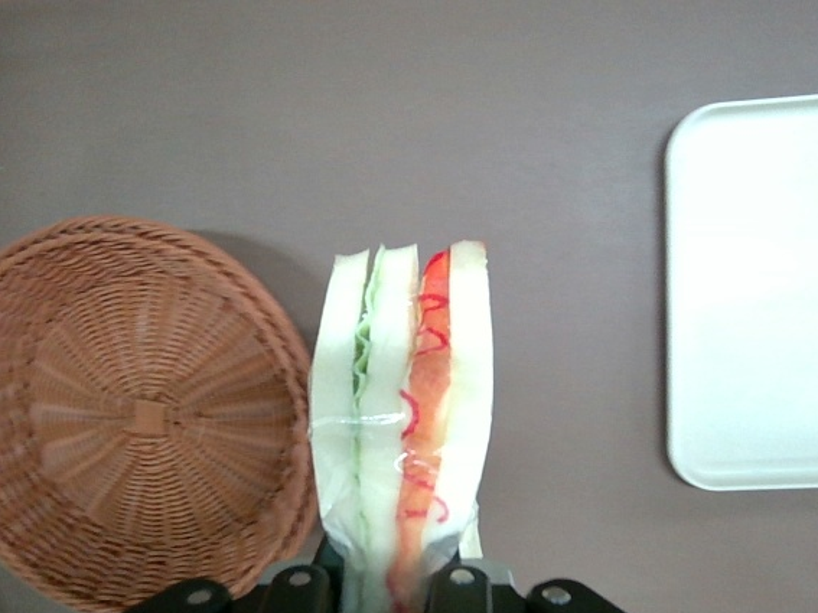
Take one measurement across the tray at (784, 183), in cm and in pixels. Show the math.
Actual span ~ 26.7 cm
Opposite edges: (781, 98), (781, 486)
Span in the image = 486 - 98 = 388 px
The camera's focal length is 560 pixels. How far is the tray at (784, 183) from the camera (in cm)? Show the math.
Depth = focal length * actual span / span in the image = 560 * 26.7 / 388 = 38.5 cm
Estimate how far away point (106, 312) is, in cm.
41.4
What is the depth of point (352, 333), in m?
0.15
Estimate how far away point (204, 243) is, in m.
0.36
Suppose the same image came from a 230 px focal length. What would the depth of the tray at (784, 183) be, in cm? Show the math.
Depth = focal length * actual span / span in the image = 230 * 26.7 / 388 = 15.8 cm
